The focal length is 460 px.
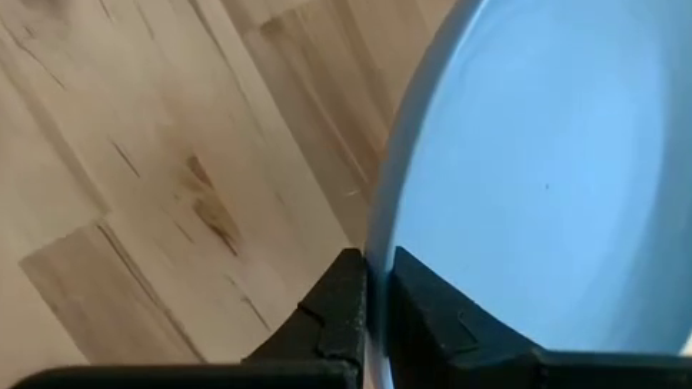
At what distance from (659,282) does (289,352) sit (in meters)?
0.197

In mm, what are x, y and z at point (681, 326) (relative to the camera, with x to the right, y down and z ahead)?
(140, 55, 197)

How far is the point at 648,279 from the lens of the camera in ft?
0.648

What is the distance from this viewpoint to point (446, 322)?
0.229 feet

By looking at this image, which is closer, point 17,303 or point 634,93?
point 634,93

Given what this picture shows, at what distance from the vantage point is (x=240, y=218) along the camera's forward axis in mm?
220

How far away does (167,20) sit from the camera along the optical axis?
202mm

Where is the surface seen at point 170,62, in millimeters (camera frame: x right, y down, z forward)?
(-79, -59, 204)

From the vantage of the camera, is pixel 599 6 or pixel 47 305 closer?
pixel 599 6

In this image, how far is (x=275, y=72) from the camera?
0.713 ft

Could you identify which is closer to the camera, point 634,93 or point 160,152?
point 634,93

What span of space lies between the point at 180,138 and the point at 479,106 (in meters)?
0.137

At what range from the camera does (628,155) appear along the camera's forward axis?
0.181 meters

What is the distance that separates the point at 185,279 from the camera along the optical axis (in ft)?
0.705

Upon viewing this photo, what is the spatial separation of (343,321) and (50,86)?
0.611 ft

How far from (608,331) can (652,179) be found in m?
0.064

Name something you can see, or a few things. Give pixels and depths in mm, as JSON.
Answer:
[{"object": "blue plate", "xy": [578, 175], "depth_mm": 167}]

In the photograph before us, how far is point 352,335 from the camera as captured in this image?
6.5cm
